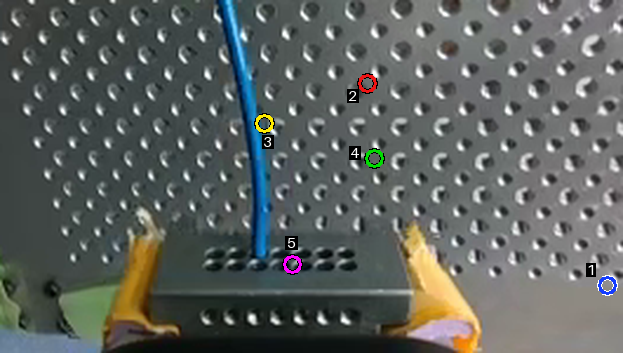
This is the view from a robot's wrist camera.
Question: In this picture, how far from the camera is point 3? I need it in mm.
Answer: Approx. 351 mm

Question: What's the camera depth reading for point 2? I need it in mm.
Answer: Approx. 333 mm

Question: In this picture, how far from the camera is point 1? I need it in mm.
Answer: Approx. 386 mm

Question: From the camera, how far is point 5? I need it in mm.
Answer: Approx. 118 mm

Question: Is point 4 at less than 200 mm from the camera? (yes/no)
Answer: No

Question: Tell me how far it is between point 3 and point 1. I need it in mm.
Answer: Approx. 201 mm

